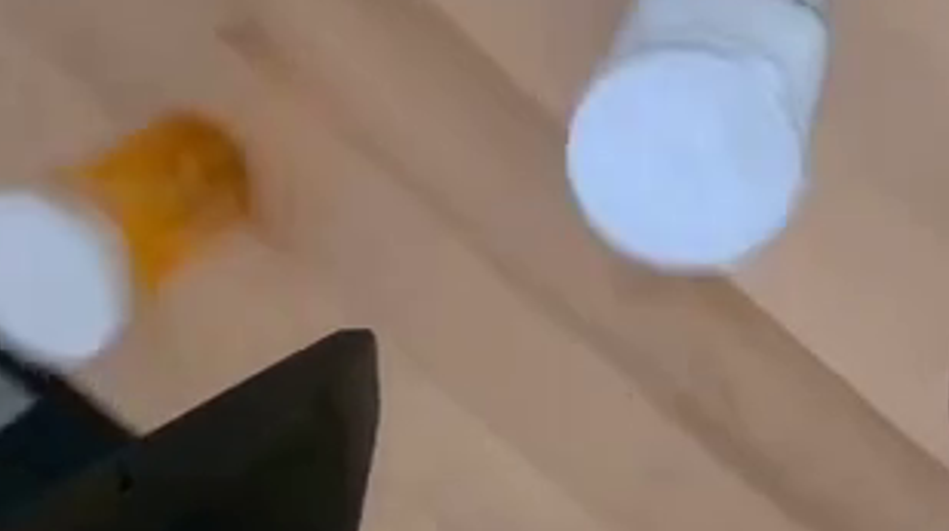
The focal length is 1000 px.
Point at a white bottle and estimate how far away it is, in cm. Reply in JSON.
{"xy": [695, 112], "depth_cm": 15.0}
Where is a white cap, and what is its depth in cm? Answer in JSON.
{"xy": [41, 271], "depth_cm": 22.7}
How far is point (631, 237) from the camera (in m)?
0.16
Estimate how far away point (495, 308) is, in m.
0.28
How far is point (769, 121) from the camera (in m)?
0.15
